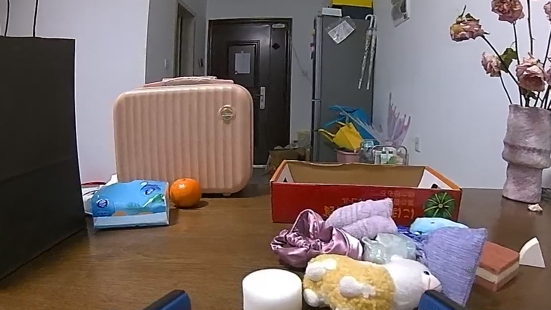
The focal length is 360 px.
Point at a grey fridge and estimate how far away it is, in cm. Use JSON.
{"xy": [341, 86], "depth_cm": 323.2}
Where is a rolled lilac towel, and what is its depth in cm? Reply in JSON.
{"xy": [361, 213], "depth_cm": 44.6}
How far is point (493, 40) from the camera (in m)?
1.21
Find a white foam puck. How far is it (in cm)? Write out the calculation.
Pixel: (272, 295)
Edges: (242, 296), (303, 296)
Size in pixels = 303 − 242 = 61 px
Real size ≈ 5.9 cm
Distance = focal length × real size / size in pixels = 360 × 5.9 / 61 = 34.8 cm
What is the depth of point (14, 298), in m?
0.32
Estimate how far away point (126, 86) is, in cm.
263.6
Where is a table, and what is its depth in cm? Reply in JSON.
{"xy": [126, 259], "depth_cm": 45.3}
